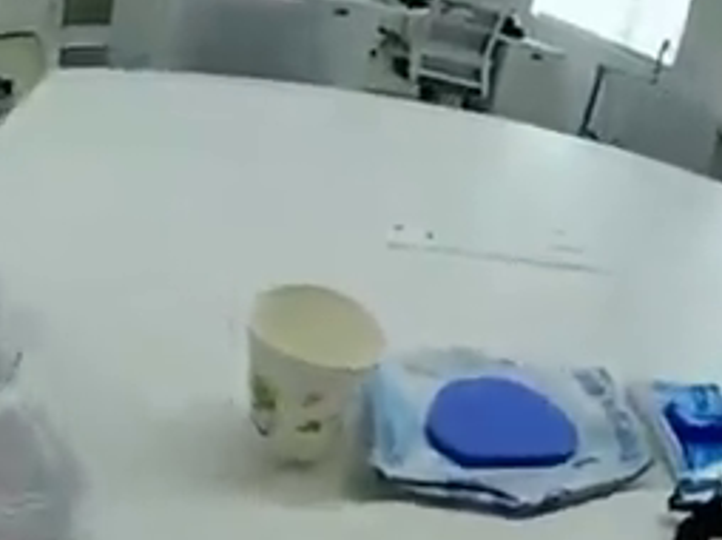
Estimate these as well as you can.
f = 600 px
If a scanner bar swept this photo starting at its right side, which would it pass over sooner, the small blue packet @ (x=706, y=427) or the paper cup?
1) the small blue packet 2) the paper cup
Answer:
1) the small blue packet
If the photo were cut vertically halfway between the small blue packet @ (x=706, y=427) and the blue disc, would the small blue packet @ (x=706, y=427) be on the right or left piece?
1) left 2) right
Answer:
2) right
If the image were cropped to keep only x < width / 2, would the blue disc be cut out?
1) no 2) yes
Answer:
2) yes
